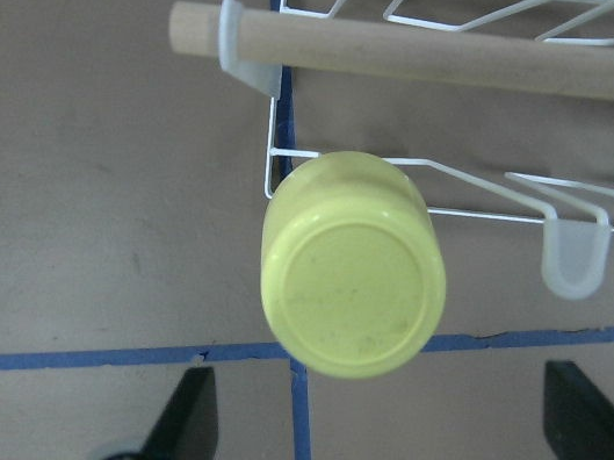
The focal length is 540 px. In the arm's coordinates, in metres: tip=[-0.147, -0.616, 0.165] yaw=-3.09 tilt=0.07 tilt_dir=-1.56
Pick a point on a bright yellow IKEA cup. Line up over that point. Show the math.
Bright yellow IKEA cup: pixel (353, 271)
Where the gripper would land: (376, 375)
Offset right in the picture ~ -0.006 m
Offset up in the picture ~ 0.032 m
Picture right, in the arm's axes = (cos(yaw), sin(yaw)) = (cos(-3.09), sin(-3.09)) = (-0.999, -0.052)
Picture up, in the arm's axes = (-sin(yaw), cos(yaw)) = (0.052, -0.999)
Move = offset right * picture right + offset up * picture up = -0.006 * (-0.999, -0.052) + 0.032 * (0.052, -0.999) = (0.008, -0.032) m
Target = tip + move = (-0.147, -0.616) + (0.008, -0.032) = (-0.139, -0.648) m
Length of the move = sqrt(0.008**2 + (-0.032)**2) = 0.033 m
Lined up before moving (within 0.02 m)? 0.033 >= 0.02, so no
